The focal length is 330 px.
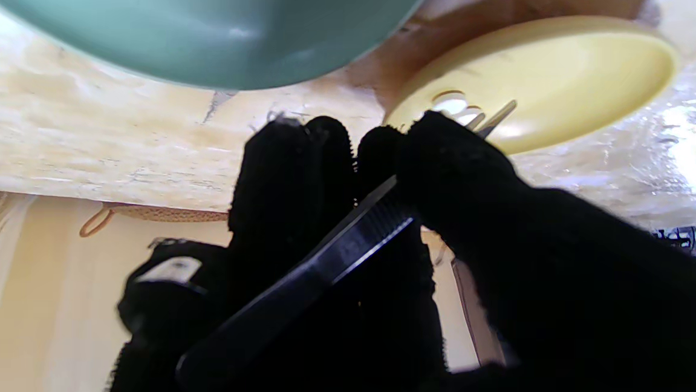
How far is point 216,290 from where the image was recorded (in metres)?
0.061

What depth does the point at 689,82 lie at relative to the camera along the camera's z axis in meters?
0.159

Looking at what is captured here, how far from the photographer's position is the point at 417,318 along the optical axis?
3.47 inches

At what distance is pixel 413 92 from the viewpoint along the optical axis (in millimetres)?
118

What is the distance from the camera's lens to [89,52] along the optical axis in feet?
0.288

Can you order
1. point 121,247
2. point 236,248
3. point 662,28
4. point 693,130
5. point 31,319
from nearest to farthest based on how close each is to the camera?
point 236,248
point 662,28
point 693,130
point 31,319
point 121,247

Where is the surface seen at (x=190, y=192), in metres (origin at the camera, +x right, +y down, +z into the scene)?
(-0.156, -0.004, 0.317)

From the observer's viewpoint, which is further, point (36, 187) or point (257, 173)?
point (36, 187)

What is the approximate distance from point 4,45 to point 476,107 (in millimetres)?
188

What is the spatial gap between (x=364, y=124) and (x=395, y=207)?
110 mm

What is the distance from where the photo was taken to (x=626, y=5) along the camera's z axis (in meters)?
0.109

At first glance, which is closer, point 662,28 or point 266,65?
point 266,65

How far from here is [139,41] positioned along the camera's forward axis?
89 mm

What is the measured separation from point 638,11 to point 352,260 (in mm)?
127

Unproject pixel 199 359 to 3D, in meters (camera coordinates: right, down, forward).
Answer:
(-0.027, 0.029, 0.058)

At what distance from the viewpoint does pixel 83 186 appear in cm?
27.9

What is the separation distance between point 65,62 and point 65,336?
10.41 inches
